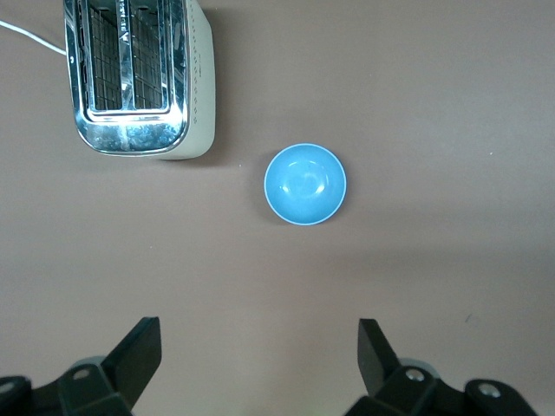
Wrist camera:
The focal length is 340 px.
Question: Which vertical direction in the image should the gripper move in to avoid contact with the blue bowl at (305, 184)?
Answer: down

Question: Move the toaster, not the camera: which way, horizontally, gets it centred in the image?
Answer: right

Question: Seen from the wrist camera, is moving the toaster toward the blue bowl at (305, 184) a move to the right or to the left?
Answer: right

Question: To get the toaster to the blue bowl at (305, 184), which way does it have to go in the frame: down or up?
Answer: down

